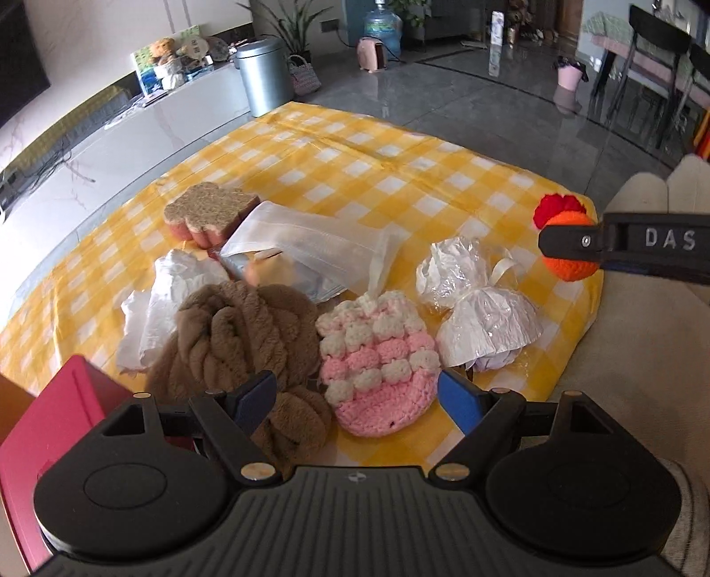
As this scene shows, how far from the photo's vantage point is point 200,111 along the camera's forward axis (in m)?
1.320

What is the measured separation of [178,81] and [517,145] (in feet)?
5.218

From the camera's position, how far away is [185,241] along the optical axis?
1.092 ft

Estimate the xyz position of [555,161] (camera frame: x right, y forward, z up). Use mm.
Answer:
(794, 1066, 539)

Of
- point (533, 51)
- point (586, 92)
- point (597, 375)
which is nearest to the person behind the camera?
point (597, 375)

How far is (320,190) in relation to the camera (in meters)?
0.368

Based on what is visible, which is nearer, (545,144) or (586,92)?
(545,144)

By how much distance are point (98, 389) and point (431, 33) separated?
9.607 ft

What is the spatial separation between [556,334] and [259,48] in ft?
5.254

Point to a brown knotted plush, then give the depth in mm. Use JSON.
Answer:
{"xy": [239, 337], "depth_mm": 189}

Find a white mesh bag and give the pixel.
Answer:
(306, 243)

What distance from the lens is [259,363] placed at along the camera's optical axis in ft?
0.606

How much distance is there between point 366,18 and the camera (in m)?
1.765

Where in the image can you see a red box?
[49, 425]

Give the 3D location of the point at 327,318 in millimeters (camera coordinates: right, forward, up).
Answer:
(-19, 219, -14)

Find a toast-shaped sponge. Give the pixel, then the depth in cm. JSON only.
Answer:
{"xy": [209, 213], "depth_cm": 31.2}

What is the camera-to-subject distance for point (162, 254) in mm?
331

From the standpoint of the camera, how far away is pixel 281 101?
1.407 m

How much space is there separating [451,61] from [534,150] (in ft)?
4.458

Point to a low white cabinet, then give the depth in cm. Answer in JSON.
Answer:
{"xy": [111, 147], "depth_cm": 107.2}

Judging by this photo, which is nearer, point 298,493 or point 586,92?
point 298,493

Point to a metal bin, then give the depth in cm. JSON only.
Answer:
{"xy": [266, 76], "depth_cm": 126.8}

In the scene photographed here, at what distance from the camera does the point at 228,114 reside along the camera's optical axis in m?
1.445
